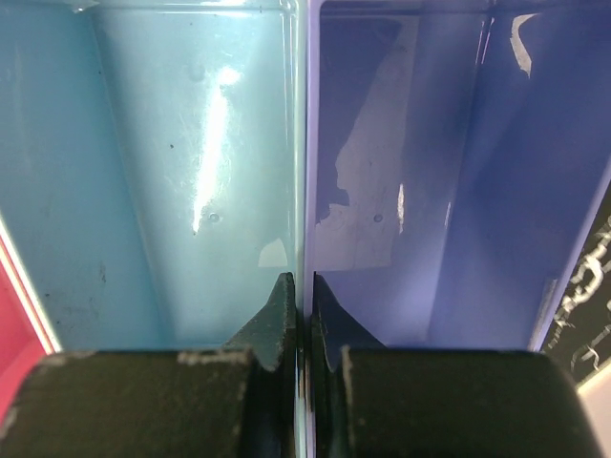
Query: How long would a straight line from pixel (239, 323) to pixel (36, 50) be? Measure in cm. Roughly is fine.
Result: Approximately 15 centimetres
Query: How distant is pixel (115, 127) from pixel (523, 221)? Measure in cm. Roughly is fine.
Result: Approximately 17 centimetres
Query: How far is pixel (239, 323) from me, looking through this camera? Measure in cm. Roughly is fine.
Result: Approximately 21 centimetres
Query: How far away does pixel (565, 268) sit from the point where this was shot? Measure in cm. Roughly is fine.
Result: Approximately 13 centimetres
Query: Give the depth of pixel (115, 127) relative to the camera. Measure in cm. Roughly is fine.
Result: Approximately 15 centimetres
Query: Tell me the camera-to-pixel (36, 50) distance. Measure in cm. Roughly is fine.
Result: Approximately 12 centimetres
